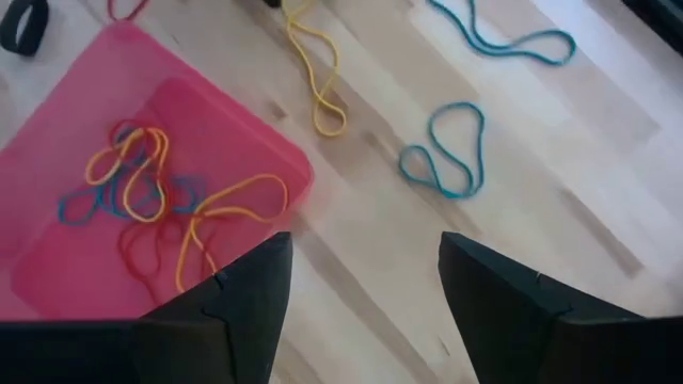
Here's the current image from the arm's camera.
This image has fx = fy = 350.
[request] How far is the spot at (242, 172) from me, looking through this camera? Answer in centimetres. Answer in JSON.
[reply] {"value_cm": 29.4}
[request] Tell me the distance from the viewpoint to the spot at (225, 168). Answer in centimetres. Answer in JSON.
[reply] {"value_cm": 29.5}
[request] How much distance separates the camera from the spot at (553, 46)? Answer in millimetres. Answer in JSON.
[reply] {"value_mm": 286}
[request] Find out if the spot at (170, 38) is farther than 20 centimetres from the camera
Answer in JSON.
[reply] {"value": true}
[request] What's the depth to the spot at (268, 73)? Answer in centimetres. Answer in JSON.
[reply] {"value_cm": 30.1}
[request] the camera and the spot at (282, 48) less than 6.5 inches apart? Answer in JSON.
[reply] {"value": false}
